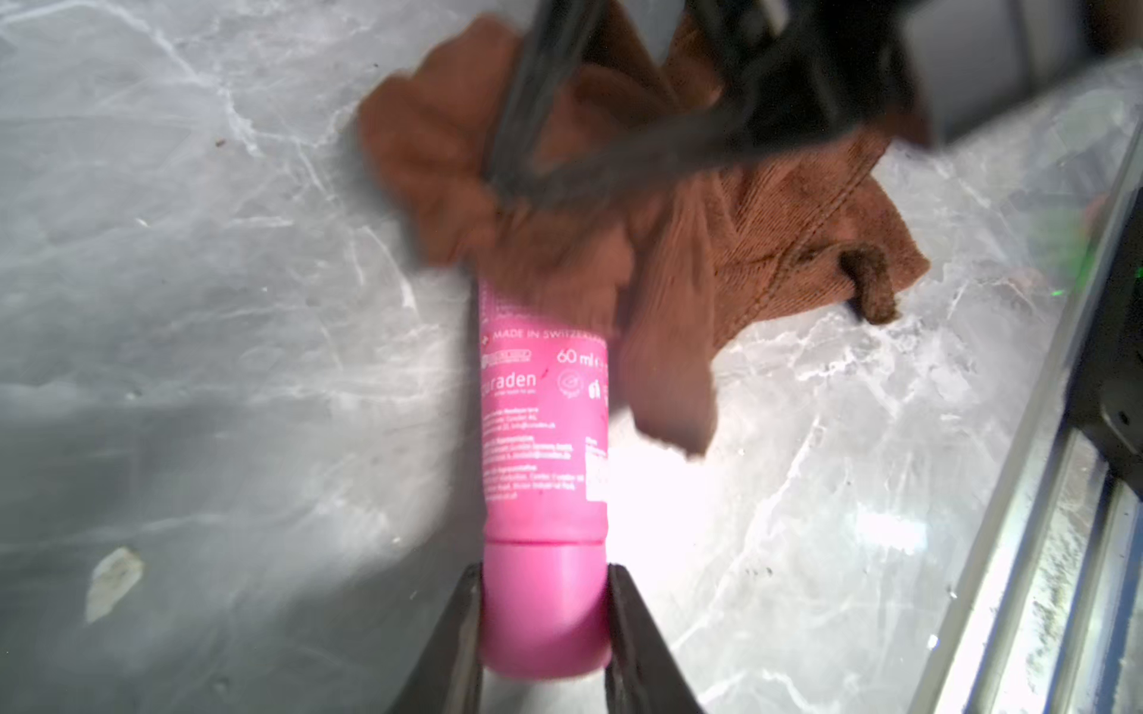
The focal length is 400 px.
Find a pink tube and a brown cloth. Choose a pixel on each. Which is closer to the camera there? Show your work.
Pink tube: pixel (545, 638), depth: about 8.1 cm
Brown cloth: pixel (783, 236), depth: about 15.1 cm
Depths: 8.1 < 15.1
Answer: pink tube
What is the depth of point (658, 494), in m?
0.125
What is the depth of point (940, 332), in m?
0.178
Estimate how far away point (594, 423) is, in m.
0.098
